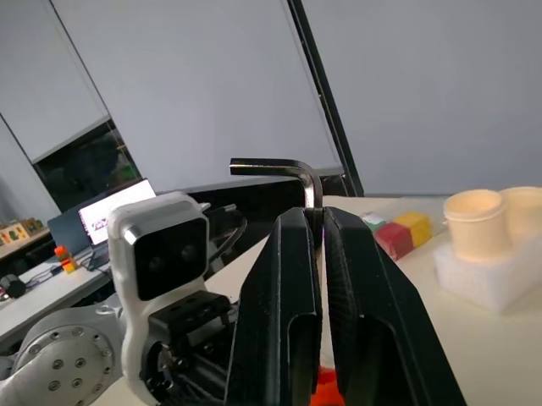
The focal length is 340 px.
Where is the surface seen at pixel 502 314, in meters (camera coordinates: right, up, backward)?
(0.242, -0.116, -0.343)

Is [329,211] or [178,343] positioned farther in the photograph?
[178,343]

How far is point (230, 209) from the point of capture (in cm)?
19.8

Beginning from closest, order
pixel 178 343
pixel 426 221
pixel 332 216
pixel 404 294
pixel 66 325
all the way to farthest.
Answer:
pixel 404 294 → pixel 332 216 → pixel 178 343 → pixel 66 325 → pixel 426 221

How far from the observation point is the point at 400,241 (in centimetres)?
50.0

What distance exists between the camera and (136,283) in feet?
0.516

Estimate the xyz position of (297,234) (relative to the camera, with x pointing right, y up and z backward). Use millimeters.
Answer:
(7, -7, -77)

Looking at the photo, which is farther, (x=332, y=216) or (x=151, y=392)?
(x=151, y=392)

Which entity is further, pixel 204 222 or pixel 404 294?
pixel 204 222

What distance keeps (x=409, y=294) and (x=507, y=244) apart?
366mm

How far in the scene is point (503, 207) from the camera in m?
0.358

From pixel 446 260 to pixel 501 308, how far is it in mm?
70

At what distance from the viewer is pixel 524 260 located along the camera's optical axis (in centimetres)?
35.1

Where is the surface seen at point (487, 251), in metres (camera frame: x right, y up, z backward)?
(0.234, -0.053, -0.355)

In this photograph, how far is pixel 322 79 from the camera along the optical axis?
94.3 centimetres

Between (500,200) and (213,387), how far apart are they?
0.364 m

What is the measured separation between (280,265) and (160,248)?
10.6 centimetres

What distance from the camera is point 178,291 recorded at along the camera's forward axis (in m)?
0.177

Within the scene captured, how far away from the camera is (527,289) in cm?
35.3

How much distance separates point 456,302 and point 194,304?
338 mm

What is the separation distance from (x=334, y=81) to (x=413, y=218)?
1.752ft

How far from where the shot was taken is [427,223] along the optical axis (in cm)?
52.2

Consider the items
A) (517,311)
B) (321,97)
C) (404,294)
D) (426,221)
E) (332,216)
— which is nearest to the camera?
(404,294)
